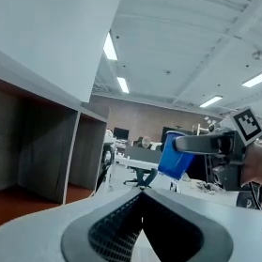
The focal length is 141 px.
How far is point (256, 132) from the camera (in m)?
0.222
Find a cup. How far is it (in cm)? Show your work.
Pixel: (175, 160)
Opposite edges: (161, 151), (192, 159)
Size in the image = √((192 - 161)² + (159 - 151)²) = 32 px
Real size ≈ 5.8 cm
Depth = focal length · real size / size in the image = 141 · 5.8 / 32 = 25.6 cm
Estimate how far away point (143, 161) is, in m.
2.469
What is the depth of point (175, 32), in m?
2.061
